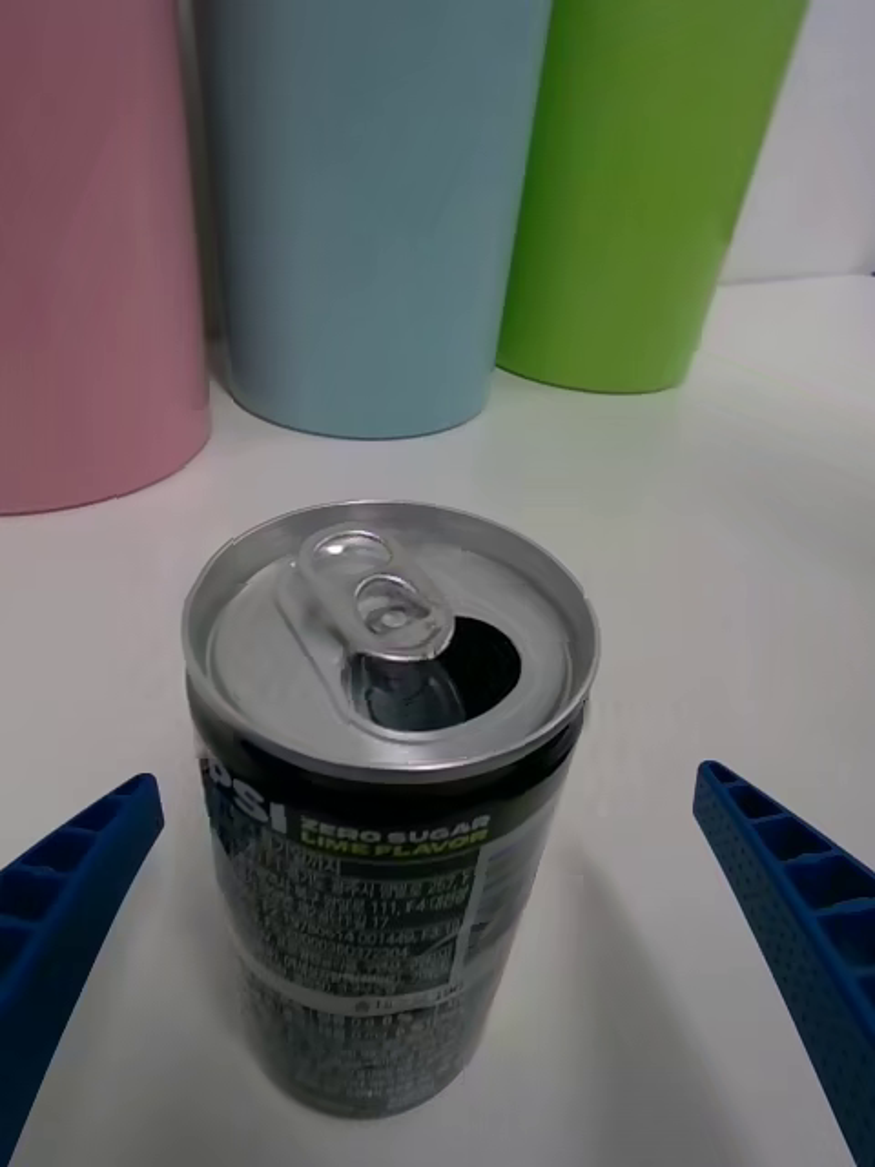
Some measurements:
need width of the aluminum can
I need it in millimetres. A rough figure will do.
=> 47 millimetres
Camera-to-aluminum can range, in millimetres? A rough figure will do.
=> 75 millimetres
